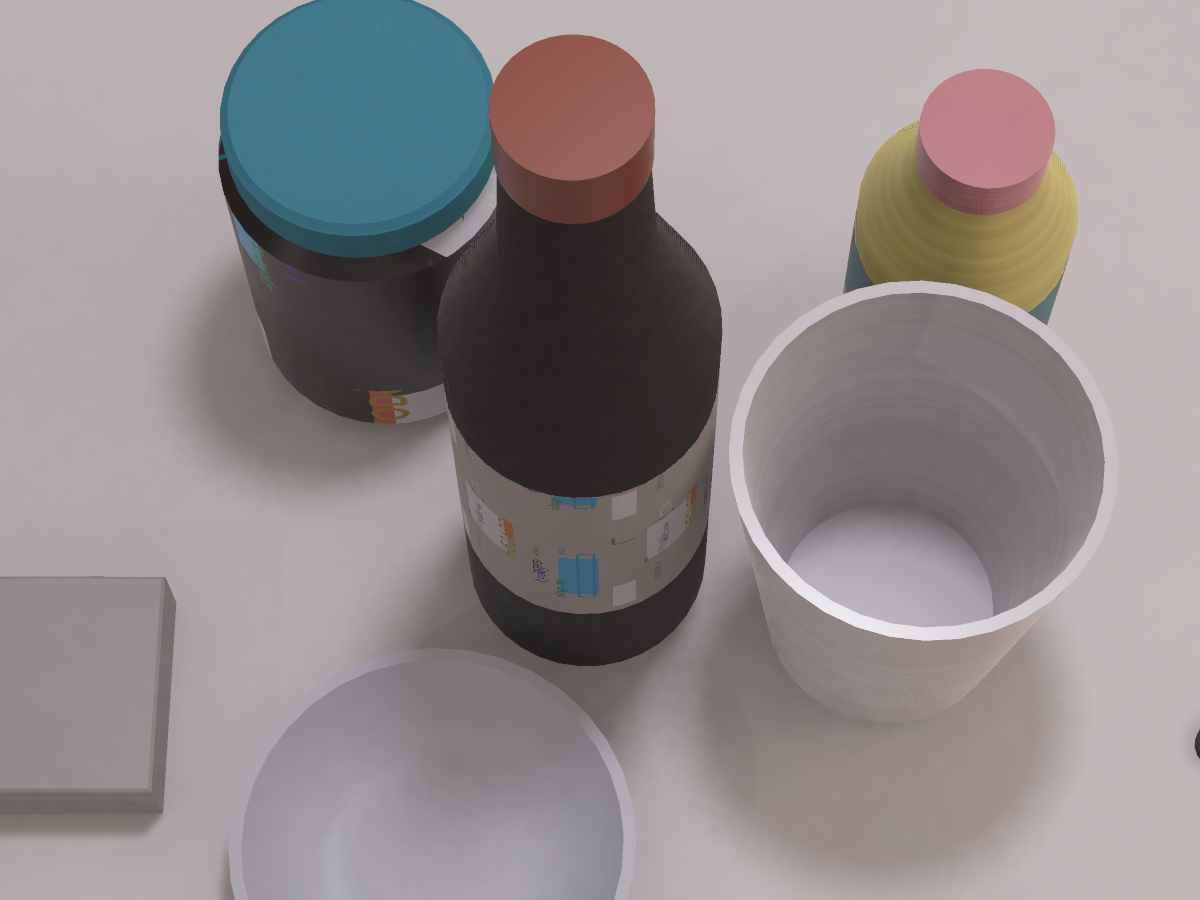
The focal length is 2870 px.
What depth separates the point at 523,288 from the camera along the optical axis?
1.836 feet

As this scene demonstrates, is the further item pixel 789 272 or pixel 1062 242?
pixel 789 272

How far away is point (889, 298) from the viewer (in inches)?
25.46

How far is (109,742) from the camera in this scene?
2.269 feet

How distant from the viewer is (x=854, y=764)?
0.71 m

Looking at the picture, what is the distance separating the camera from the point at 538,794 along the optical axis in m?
0.70

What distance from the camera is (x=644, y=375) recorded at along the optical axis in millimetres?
580

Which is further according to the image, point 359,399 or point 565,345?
point 359,399

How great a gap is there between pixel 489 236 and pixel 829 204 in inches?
8.38

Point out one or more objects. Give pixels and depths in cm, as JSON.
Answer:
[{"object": "jar", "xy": [357, 194], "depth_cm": 64.8}]

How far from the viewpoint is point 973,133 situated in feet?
2.08

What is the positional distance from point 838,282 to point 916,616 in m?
0.10

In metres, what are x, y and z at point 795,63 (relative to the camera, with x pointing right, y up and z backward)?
(0.053, 0.106, -0.785)

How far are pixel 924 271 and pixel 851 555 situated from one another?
0.10 metres

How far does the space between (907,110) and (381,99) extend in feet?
0.59

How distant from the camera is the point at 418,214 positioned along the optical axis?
0.65 meters

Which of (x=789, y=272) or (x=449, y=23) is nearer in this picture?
(x=449, y=23)

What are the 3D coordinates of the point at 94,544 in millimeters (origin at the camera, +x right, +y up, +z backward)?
(-129, -24, -733)
